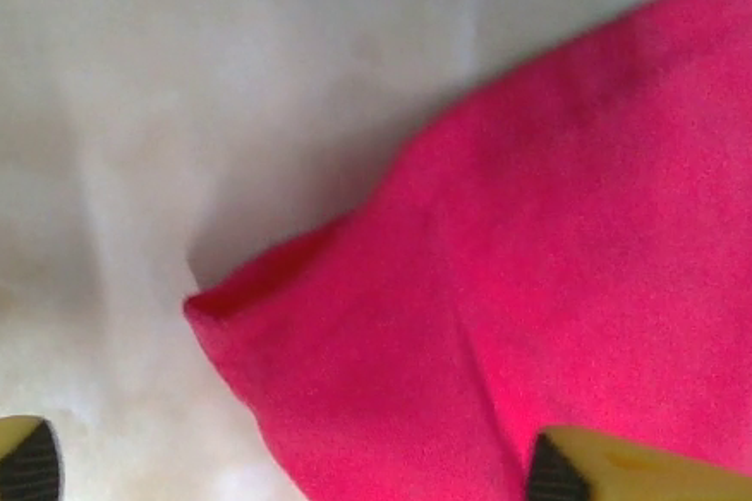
1. Which gripper-frame move puts the fingers right at the pink cloth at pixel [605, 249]?
right: 6.7 cm, then up: 0.1 cm, then forward: 5.7 cm
